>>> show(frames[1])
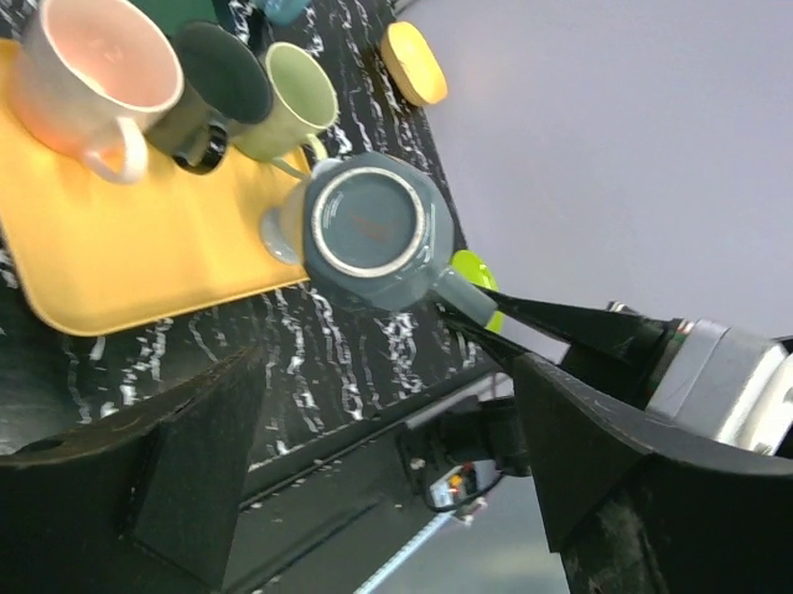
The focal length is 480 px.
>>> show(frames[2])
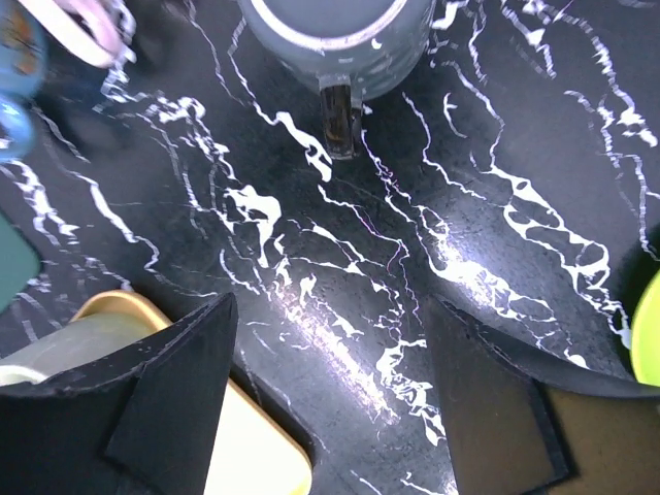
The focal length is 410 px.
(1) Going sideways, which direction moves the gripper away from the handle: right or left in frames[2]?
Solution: right
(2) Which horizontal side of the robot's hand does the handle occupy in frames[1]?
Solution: left
